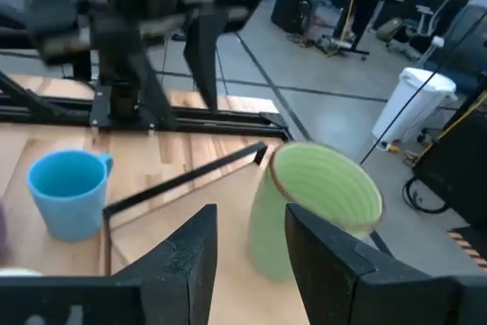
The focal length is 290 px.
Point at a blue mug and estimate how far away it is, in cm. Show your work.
Location: (68, 176)
Opposite edges: (61, 239), (72, 150)
Span in the image = sqrt((72 - 61)^2 + (239 - 150)^2) = 90 px
Actual span ≈ 12.0 cm
Distance = focal length * actual span / span in the image = 290 * 12.0 / 90 = 38.7 cm
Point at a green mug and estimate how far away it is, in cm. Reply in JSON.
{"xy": [314, 179], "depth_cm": 25.7}
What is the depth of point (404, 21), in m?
4.970
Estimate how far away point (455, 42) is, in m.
2.894
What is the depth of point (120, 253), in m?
0.250
